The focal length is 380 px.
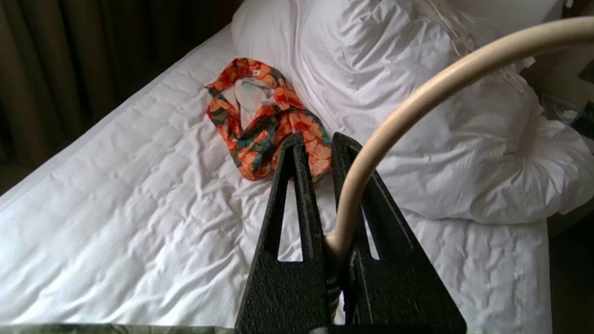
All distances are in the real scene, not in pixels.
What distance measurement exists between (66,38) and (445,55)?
1370mm

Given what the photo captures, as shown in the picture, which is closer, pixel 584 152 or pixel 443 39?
pixel 443 39

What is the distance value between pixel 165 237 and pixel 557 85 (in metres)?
1.631

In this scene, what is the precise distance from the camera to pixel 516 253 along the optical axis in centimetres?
93.5

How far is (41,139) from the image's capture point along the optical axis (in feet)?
4.770

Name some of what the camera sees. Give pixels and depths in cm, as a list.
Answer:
- orange floral garment (262,117): 89.4 cm
- duvet (441,122): 85.3 cm

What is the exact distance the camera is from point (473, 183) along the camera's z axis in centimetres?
88.5

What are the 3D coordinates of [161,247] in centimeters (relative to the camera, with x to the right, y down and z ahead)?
(-27.4, 16.1, 75.7)

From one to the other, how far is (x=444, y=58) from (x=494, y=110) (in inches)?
7.63

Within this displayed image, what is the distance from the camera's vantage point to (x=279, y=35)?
1.061m

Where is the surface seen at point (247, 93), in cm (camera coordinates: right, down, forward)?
(-13.3, -19.8, 100.8)

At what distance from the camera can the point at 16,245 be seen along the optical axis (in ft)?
2.271

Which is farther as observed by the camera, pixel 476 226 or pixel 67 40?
pixel 67 40

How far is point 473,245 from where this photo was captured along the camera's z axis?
3.025ft

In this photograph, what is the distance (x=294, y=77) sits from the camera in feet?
3.328

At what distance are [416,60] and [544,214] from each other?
20.86 inches

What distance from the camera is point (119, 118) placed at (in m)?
0.949

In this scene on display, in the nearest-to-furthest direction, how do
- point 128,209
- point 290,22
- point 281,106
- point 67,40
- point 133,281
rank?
point 133,281
point 128,209
point 281,106
point 290,22
point 67,40
